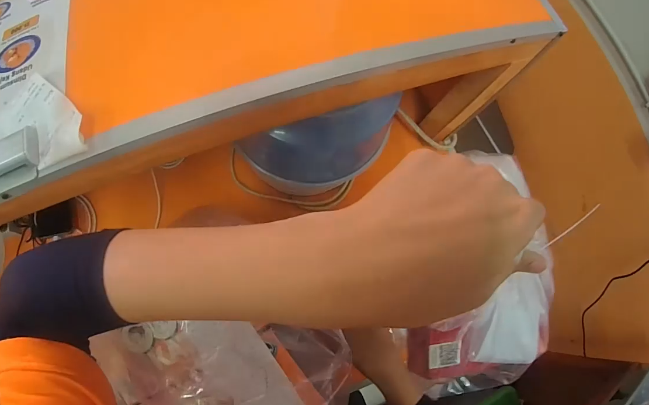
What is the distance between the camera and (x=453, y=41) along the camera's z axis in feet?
0.890

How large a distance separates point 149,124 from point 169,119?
15 millimetres

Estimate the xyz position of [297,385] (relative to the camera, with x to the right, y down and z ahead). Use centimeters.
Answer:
(-2.0, 16.8, 29.8)

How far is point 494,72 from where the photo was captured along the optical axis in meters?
0.398

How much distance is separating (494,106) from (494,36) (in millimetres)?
978

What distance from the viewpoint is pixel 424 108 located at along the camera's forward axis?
0.671 meters

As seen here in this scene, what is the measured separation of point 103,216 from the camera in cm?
53.1

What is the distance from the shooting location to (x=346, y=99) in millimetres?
297

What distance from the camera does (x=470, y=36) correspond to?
0.904ft

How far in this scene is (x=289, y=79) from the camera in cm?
24.2

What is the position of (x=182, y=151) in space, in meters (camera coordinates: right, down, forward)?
(-0.113, -0.041, 0.270)

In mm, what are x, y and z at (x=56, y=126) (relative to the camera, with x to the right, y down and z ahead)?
(-195, -54, 205)

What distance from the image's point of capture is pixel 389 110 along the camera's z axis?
0.371 metres

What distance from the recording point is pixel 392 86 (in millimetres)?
303

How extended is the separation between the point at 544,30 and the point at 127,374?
0.552 meters
